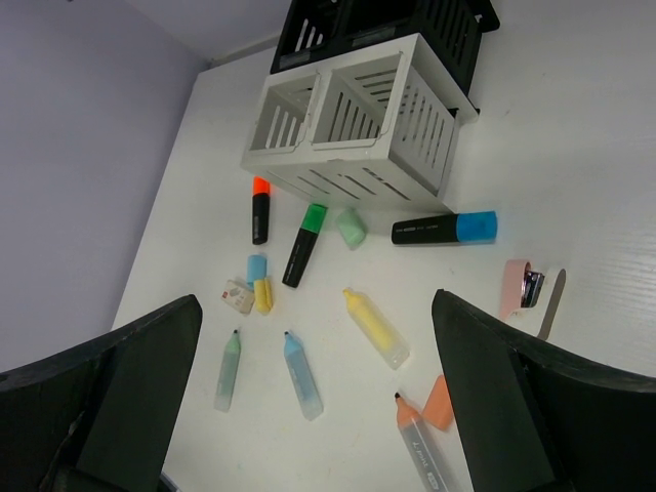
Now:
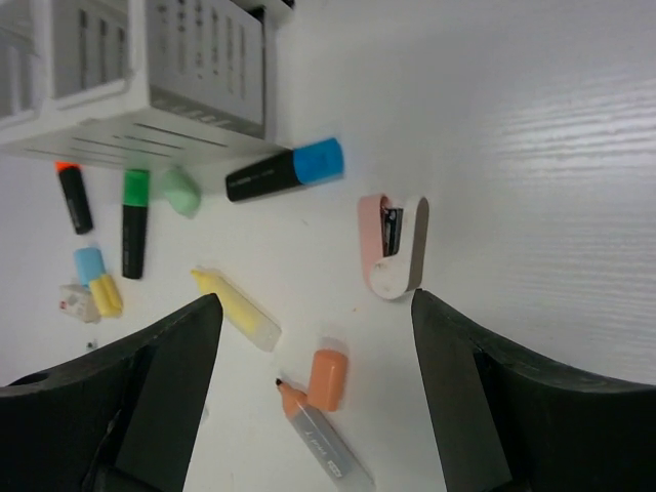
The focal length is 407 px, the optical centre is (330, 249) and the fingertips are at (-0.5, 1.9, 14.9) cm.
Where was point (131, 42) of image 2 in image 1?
[386, 114]
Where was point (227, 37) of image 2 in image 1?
[433, 123]
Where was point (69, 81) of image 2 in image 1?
[322, 134]
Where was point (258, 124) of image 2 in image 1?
[436, 189]
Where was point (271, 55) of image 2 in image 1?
[453, 142]
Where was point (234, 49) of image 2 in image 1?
[435, 133]
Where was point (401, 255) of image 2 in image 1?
[537, 309]
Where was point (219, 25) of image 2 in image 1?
[431, 114]
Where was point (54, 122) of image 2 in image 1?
[307, 157]
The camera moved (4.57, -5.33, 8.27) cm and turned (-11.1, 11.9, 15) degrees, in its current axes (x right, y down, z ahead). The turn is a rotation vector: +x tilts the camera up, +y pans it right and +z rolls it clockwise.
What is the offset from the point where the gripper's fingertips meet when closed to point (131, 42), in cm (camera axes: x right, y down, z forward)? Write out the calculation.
Same point in image 1: (386, 114)
Lens distortion: small
Corrected for the turn = (386, 114) rotated by (11.1, -11.9, -15) degrees = (252, 20)
Parallax in x = 252 - 131 = 121 px
Pixels from centre = 252 - 330 = -78 px
Depth = (focal length × move right - pixels from centre × move ahead) / parallax = (407 × 4.57 - (-78) × 8.27) / 121 = (1859.99 - (-645.06)) / 121 = 2505.05 / 121 = 20.7 cm
Right of the camera ≈ -10.2 cm
Down from the camera ≈ -10.7 cm
From the fingertips = (right, down, depth) - fingertips = (-10.2, -10.7, 20.7) - (-0.5, 1.9, 14.9) = (-9.7, -12.6, 5.8) cm
Would closing now pinch that exact spot? no
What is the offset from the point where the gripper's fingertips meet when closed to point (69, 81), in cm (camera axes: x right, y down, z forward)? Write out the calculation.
Same point in image 1: (322, 134)
Lens distortion: small
Corrected for the turn = (322, 134) rotated by (11.1, -11.9, -15) degrees = (188, 56)
Parallax in x = 188 - 69 = 119 px
Pixels from centre = 188 - 330 = -142 px
Depth = (focal length × move right - pixels from centre × move ahead) / parallax = (407 × 4.57 - (-142) × 8.27) / 119 = (1859.99 - (-1174.34)) / 119 = 3034.33 / 119 = 25.5 cm
Right of the camera ≈ -16.6 cm
Down from the camera ≈ -10.7 cm
From the fingertips = (right, down, depth) - fingertips = (-16.6, -10.7, 25.5) - (-0.5, 1.9, 14.9) = (-16.1, -12.6, 10.6) cm
Would closing now pinch that exact spot? no
